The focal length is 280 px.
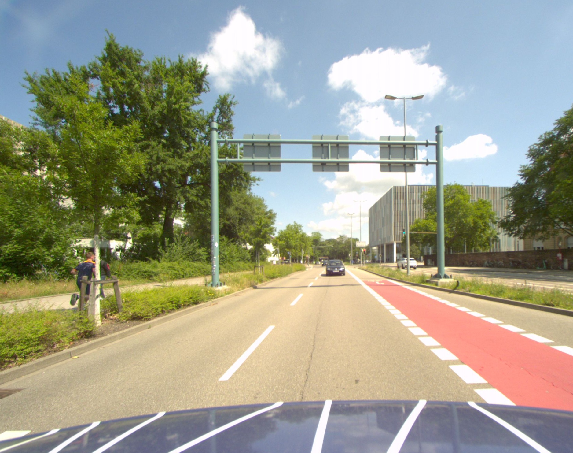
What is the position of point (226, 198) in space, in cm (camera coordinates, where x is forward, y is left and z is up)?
(2966, 567, 264)

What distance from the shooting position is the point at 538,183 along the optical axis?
28.7 meters

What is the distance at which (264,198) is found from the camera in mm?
59186

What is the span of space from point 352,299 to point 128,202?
7.90 meters

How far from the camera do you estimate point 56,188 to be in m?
6.99

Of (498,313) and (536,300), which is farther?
(536,300)

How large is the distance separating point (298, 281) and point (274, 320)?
12712 millimetres

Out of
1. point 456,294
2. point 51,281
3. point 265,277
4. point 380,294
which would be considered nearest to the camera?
point 456,294

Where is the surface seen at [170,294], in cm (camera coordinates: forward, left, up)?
(949, 366, -226)

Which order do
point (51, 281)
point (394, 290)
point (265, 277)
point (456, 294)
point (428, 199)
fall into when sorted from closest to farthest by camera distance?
point (456, 294), point (394, 290), point (51, 281), point (265, 277), point (428, 199)

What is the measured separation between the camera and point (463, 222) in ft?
147

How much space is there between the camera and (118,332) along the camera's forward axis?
6756 millimetres

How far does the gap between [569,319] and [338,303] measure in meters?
6.40

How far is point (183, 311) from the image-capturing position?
29.8 feet

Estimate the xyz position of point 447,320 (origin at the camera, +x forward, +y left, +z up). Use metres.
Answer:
(6.24, -4.04, -2.33)

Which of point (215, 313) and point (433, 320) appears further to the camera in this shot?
point (215, 313)

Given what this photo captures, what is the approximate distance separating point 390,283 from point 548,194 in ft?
69.7

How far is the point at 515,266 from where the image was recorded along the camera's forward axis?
3106 cm

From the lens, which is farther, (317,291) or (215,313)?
(317,291)

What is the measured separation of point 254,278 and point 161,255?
9.95m

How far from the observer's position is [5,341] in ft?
15.8

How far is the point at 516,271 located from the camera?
86.1ft

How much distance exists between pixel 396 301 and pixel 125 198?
869 centimetres
